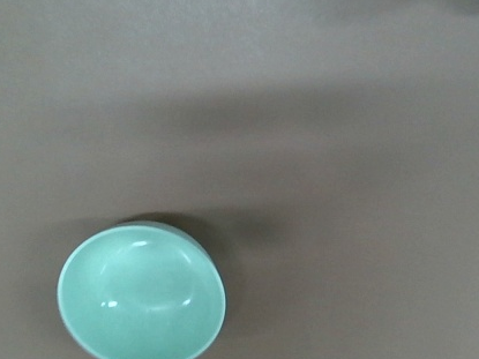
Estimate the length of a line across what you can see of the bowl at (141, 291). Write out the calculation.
Actual size ≈ 13.5 cm
Opposite edges: (58, 296), (224, 296)
Apparent size = 224 - 58 = 166 px
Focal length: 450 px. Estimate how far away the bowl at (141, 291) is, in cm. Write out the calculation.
Distance from the camera = focal length × actual size / apparent size = 450 × 13.5 / 166 = 36.6 cm
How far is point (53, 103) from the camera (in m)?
0.352
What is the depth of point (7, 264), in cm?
40.3
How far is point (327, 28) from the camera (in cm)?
33.5
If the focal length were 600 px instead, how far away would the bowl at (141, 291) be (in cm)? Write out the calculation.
Distance from the camera = focal length × actual size / apparent size = 600 × 13.5 / 166 = 48.8 cm
